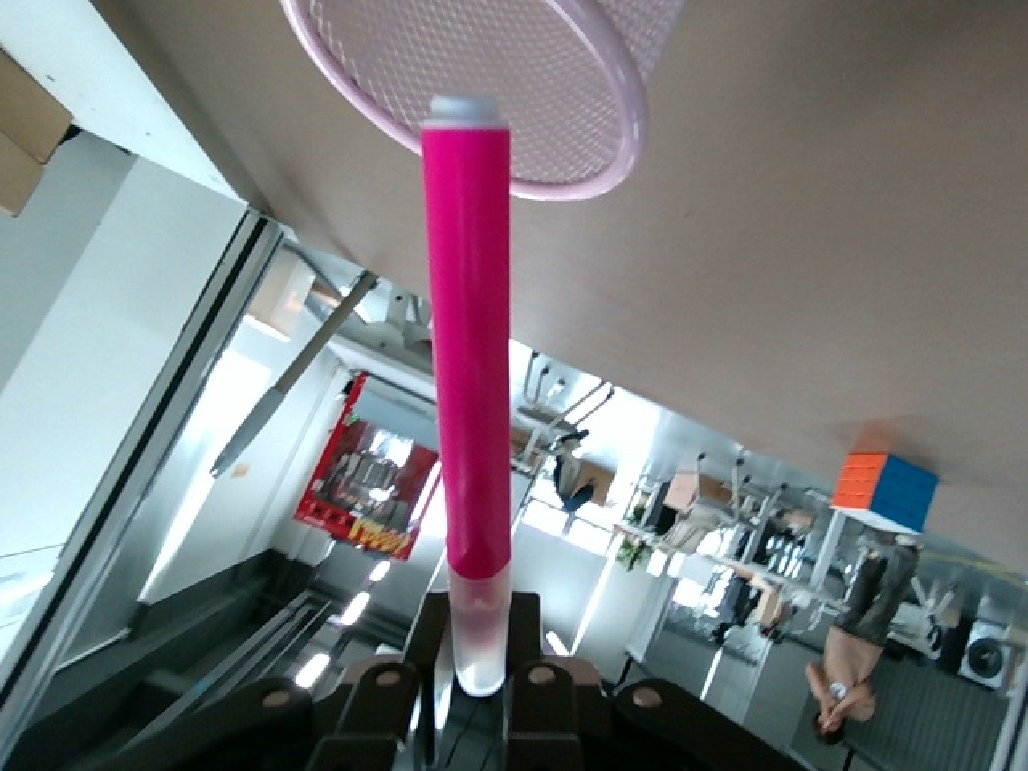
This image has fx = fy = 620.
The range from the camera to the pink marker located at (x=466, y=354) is 10 centimeters.
